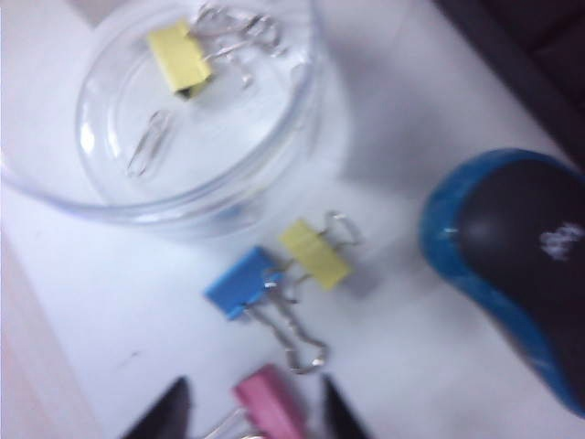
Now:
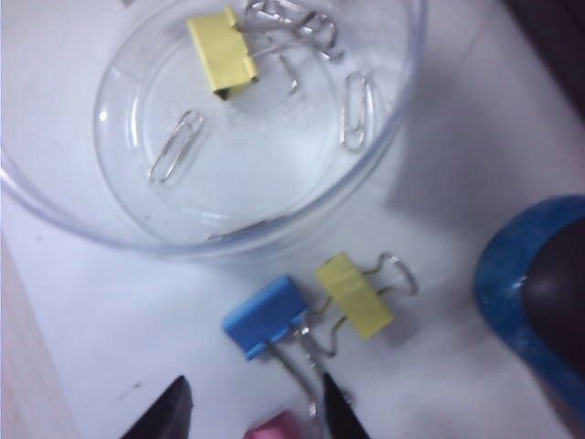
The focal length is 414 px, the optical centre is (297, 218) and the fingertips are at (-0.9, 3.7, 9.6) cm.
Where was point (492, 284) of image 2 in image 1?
[430, 232]
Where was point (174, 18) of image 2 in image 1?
[136, 35]
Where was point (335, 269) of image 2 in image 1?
[295, 233]
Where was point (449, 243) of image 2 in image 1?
[398, 205]
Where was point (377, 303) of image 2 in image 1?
[333, 258]
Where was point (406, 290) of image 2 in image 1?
[352, 241]
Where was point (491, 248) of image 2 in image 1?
[429, 202]
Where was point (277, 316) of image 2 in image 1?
[251, 281]
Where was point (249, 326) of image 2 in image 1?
[227, 290]
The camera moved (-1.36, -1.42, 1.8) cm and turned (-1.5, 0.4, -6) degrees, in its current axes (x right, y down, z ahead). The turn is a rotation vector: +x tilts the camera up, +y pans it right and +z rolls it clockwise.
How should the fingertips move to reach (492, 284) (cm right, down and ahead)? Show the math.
In image 1: (430, 232)
Lens distortion: small
Without the rotation = (430, 232) rotated by (1.5, -0.4, 6) degrees = (425, 235)
Parallax in x = 425 − 492 = -67 px
Pixels from centre = 425 − 297 = 128 px
Depth = (focal length × move right − pixels from centre × move ahead) ÷ parallax = (414 × (-1.36) − 128 × 1.8) ÷ (-67) = (-563.04 − 230.4) ÷ (-67) = -793.44 ÷ (-67) = 11.8 cm
Right of the camera = (x − centre x) × depth ÷ focal length = (492 − 297) × 11.8 ÷ 414 = 5.6 cm
Down from the camera = (y − centre y) × depth ÷ focal length = (284 − 218) × 11.8 ÷ 414 = 1.9 cm
Offset = (right, down, depth) − fingertips = (5.6, 1.9, 11.8) − (-0.9, 3.7, 9.6) = (6.5, -1.8, 2.2) cm
Would closing now pinch that exact spot? no
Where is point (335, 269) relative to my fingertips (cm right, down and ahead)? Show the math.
In image 1: (295, 233)
Lens distortion: small
Without the rotation = (295, 233) rotated by (1.5, -0.4, 6) degrees = (291, 222)
Parallax in y = 222 − 269 = -47 px
Pixels from centre = 222 − 218 = 4 px
Depth = (focal length × move down − pixels from centre × move ahead) ÷ parallax = (414 × (-1.42) − 4 × 1.8) ÷ (-47) = (-587.88 − 7.2) ÷ (-47) = -595.08 ÷ (-47) = 12.7 cm
Right of the camera = (x − centre x) × depth ÷ focal length = (335 − 297) × 12.7 ÷ 414 = 1.2 cm
Down from the camera = (y − centre y) × depth ÷ focal length = (269 − 218) × 12.7 ÷ 414 = 1.6 cm
Offset = (right, down, depth) − fingertips = (1.2, 1.6, 12.7) − (-0.9, 3.7, 9.6) = (2.1, -2.1, 3.1) cm
Would closing now pinch that exact spot? no
